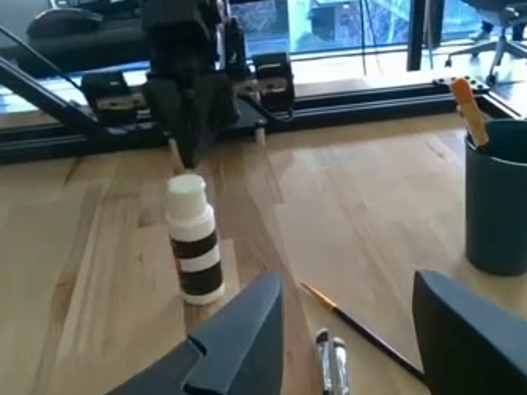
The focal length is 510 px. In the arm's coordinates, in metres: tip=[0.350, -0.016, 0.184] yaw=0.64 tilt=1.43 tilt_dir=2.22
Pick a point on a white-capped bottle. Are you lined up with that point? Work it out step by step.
White-capped bottle: at (189, 210)
Going straight down, the gripper lands: below the image
Error right in the image ≈ -0.099 m
Error up in the image ≈ 0.214 m
Image right, in the arm's axes = (cos(yaw), sin(yaw)) = (cos(0.64), sin(0.64)) = (0.802, 0.597)
Image up, in the arm's axes = (-sin(yaw), cos(yaw)) = (-0.597, 0.802)
Move = error right * image right + error up * image up = -0.099 * (0.802, 0.597) + 0.214 * (-0.597, 0.802) = (-0.207, 0.113) m
Goal = tip + move = (0.350, -0.016) + (-0.207, 0.113) = (0.143, 0.097) m
Length of the move = sqrt((-0.207)^2 + 0.113^2) = 0.236 m
Lined up (within 0.02 m)? 0.236 >= 0.02, so no
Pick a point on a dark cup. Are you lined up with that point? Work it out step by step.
Dark cup: at (516, 175)
Going straight down, the gripper lands: below the image
Error right in the image ≈ 0.126 m
Error up in the image ≈ 0.228 m
Image right, in the arm's axes = (cos(yaw), sin(yaw)) = (cos(0.64), sin(0.64)) = (0.802, 0.597)
Image up, in the arm's axes = (-sin(yaw), cos(yaw)) = (-0.597, 0.802)
Move = error right * image right + error up * image up = 0.126 * (0.802, 0.597) + 0.228 * (-0.597, 0.802) = (-0.035, 0.258) m
Goal = tip + move = (0.350, -0.016) + (-0.035, 0.258) = (0.315, 0.242) m
Length of the move = sqrt((-0.035)^2 + 0.258^2) = 0.260 m
Lined up (within 0.02 m)? 0.260 >= 0.02, so no
